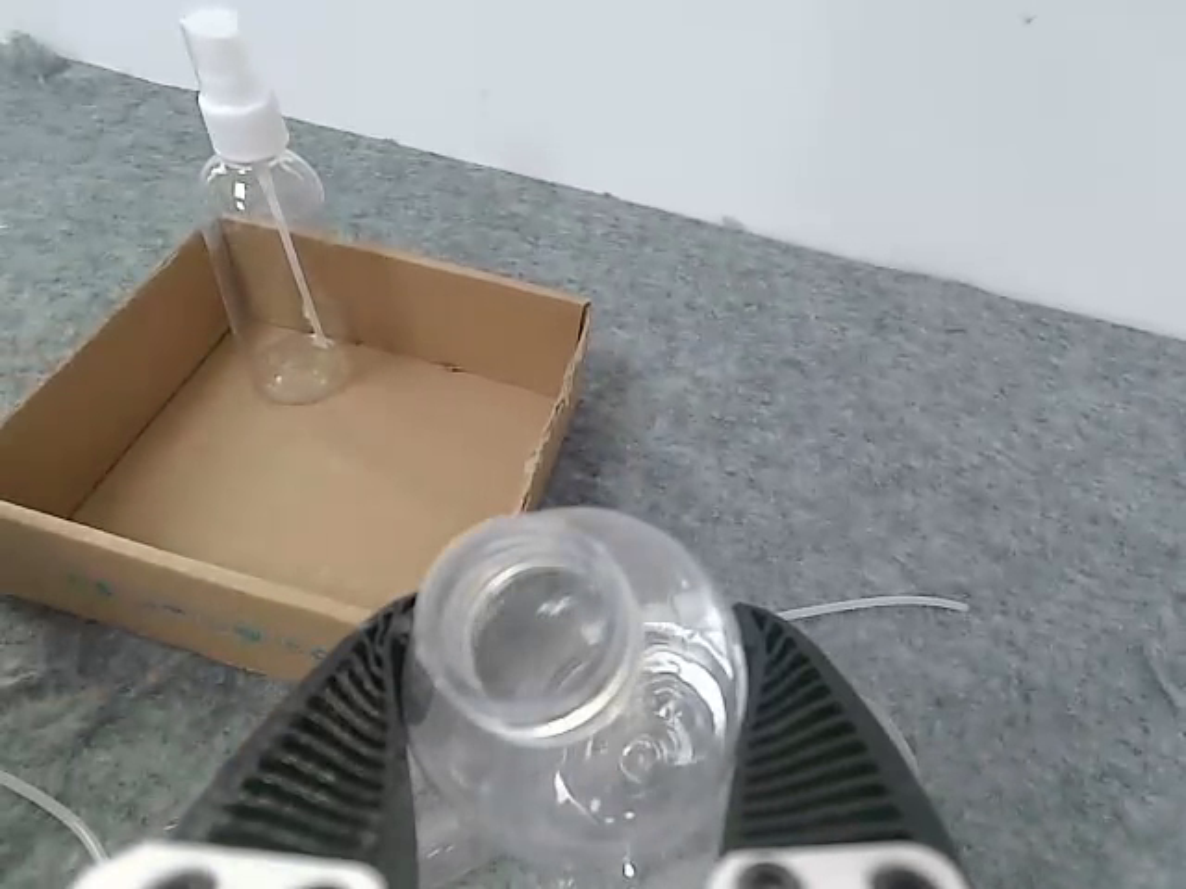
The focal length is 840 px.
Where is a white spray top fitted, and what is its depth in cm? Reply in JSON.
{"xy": [241, 110], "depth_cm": 25.5}
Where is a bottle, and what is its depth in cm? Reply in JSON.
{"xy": [262, 189], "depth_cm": 27.7}
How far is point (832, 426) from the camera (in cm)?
33.5
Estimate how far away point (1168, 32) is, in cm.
32.1
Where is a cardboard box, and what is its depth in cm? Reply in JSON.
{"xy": [182, 510], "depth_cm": 29.1}
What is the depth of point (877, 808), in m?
0.08
